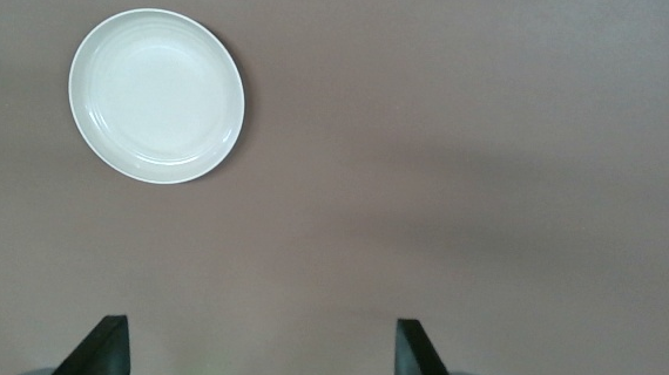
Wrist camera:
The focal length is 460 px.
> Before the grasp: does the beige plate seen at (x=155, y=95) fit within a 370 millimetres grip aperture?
Yes
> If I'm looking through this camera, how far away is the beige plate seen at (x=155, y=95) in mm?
It's about 527 millimetres away.
